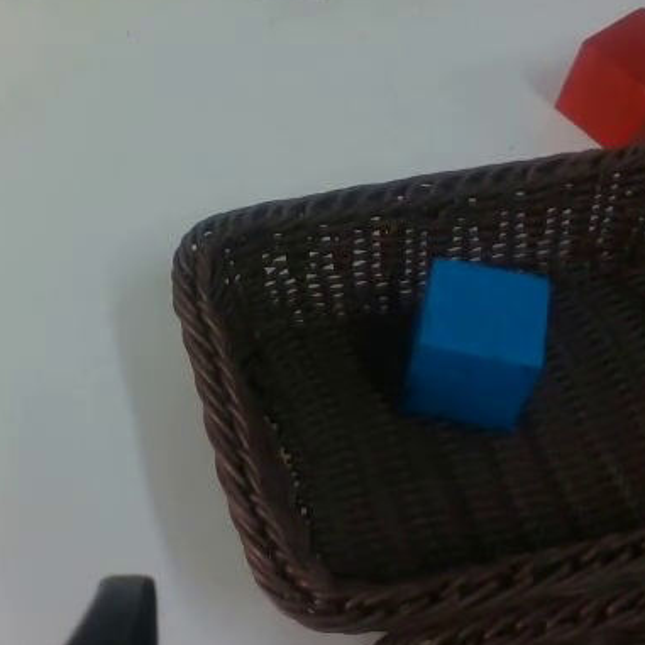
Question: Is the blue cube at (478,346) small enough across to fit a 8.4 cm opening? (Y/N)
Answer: Y

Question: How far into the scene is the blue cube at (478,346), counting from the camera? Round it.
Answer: 42 cm from the camera.

